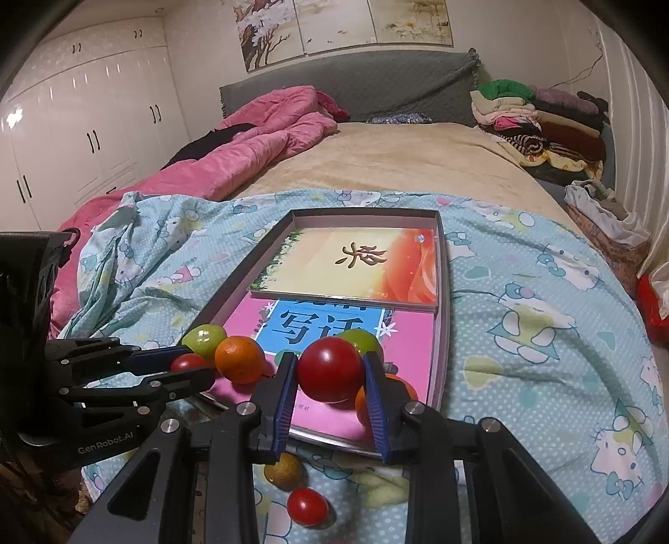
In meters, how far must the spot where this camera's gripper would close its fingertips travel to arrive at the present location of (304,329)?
0.113

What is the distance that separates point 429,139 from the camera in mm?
823

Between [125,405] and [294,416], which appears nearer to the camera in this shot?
[125,405]

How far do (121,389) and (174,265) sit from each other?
0.329m

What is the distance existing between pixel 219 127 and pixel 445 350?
208.1cm

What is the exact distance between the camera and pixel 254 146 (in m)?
0.719

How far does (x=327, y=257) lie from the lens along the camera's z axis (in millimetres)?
304

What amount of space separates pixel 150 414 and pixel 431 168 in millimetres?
697

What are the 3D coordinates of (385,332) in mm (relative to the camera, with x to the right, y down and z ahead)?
(47, 34, 220)

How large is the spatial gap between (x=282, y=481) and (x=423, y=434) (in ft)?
0.401

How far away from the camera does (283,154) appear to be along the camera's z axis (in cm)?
86.6

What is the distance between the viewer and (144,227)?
39.8cm

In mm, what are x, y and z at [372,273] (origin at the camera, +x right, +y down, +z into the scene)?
(43, -21, 267)

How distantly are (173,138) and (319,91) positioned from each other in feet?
5.374

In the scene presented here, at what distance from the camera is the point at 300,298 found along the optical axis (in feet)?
0.875

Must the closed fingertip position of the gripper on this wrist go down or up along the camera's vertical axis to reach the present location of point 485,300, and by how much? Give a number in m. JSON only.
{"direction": "up", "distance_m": 0.030}

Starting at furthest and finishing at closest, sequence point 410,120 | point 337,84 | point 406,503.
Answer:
point 337,84
point 410,120
point 406,503

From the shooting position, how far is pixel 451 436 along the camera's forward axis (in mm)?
66

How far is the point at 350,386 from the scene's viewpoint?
0.342ft

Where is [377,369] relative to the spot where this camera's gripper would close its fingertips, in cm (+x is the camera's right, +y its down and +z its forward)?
(1.8, -0.5, -2.7)

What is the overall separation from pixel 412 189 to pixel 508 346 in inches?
15.06

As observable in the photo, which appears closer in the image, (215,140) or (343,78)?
(215,140)

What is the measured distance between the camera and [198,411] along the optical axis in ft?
0.608

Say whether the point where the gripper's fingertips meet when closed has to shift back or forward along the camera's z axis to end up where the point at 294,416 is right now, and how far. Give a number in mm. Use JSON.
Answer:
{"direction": "forward", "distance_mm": 45}

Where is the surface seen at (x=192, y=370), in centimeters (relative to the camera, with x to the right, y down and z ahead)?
(-9.3, 5.1, 14.9)

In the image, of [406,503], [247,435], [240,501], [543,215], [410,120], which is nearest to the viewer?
[240,501]
